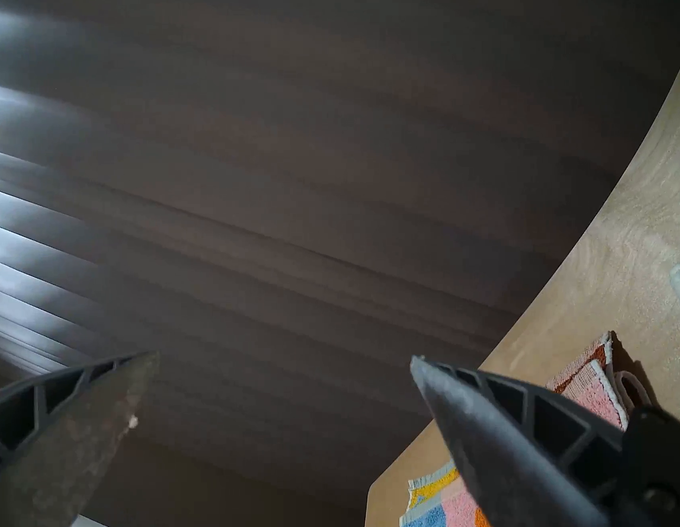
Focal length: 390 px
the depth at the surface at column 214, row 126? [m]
About 0.92 m from the camera.

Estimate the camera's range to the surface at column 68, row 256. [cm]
129 cm.

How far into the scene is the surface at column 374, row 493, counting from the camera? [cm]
About 73 cm.

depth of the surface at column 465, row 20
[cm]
Roughly 72 cm from the viewpoint.

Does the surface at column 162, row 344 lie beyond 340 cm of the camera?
no

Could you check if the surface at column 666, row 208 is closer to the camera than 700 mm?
yes

